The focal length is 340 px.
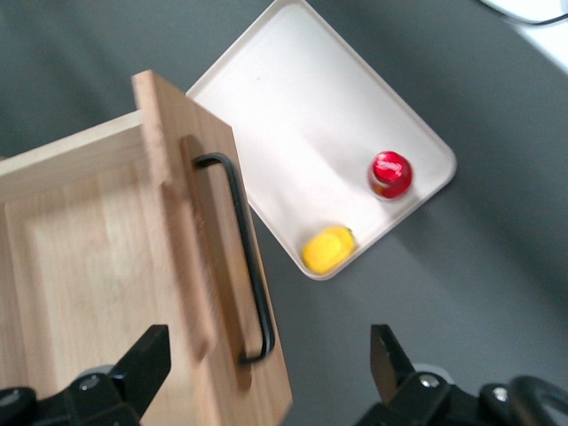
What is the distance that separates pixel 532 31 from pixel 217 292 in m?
0.520

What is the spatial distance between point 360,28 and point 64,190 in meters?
0.449

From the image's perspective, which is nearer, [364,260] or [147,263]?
[147,263]

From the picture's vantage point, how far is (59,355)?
341mm

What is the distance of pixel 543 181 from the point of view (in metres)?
0.438

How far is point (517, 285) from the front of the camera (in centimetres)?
44.5

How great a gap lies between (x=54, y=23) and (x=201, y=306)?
0.775m

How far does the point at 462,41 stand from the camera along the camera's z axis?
467 mm

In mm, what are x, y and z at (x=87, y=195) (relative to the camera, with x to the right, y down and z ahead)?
(-200, -18, 338)

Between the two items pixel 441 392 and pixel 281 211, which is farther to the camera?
pixel 281 211

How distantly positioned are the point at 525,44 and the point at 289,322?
50.8 cm

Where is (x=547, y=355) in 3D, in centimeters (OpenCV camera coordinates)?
(33.2, 18.2, 43.4)

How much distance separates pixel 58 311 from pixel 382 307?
40.1cm

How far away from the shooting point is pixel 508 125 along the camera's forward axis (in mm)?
450

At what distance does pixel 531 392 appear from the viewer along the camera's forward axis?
8.8 cm

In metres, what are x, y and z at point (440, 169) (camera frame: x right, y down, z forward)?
(0.212, -0.060, 0.472)

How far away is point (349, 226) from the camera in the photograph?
0.507m

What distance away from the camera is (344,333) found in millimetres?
508

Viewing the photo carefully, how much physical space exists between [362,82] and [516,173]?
243 mm

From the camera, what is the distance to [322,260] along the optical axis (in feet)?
1.548

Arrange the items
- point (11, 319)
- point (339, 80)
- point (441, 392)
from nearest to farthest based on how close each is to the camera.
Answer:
point (441, 392)
point (11, 319)
point (339, 80)

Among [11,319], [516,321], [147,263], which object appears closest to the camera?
[147,263]

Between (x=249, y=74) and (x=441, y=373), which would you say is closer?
(x=441, y=373)
